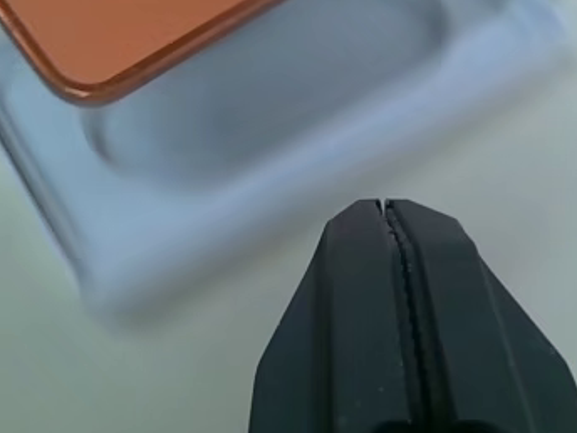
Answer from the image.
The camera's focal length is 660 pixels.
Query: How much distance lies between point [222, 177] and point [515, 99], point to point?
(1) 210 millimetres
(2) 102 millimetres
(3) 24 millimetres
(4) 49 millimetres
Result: 2
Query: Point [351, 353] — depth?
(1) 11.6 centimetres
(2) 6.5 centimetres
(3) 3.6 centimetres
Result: 2
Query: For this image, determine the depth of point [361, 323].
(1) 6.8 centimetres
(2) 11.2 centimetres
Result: 1
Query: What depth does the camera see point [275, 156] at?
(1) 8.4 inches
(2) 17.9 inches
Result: 1
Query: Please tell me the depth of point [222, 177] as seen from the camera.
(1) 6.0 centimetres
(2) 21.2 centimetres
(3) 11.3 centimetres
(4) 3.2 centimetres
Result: 2
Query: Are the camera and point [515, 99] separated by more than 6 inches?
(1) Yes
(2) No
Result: 1
